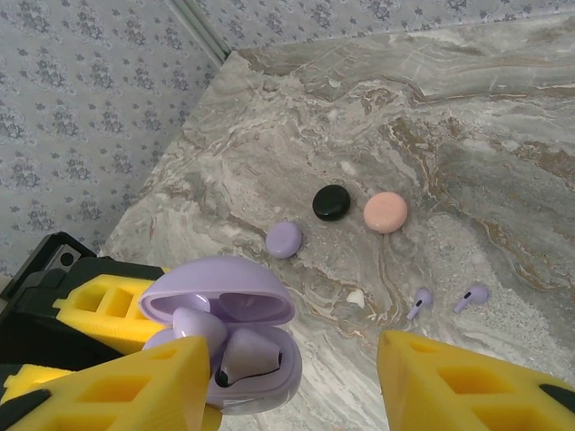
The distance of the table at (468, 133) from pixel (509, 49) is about 5.2 in.
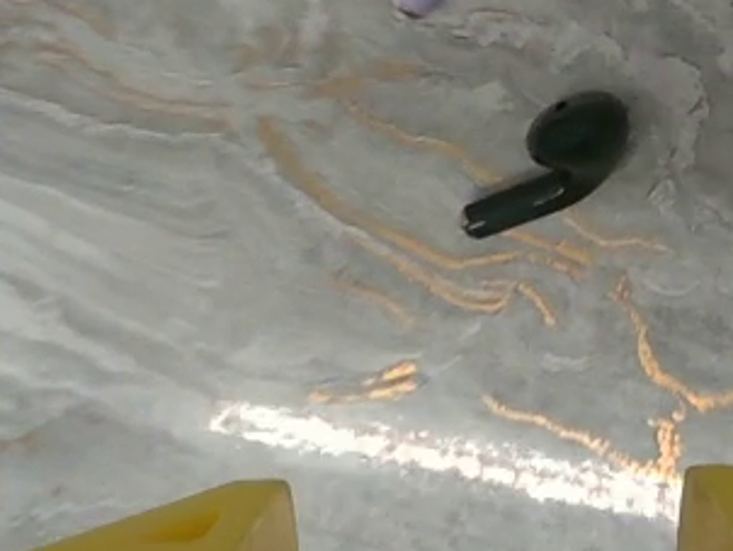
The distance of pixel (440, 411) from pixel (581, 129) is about 2.3 in.
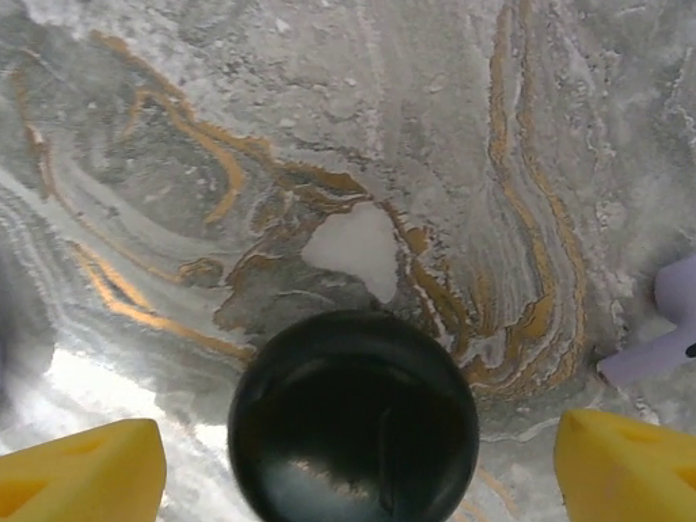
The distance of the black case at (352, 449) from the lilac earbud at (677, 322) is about 2.8 in.
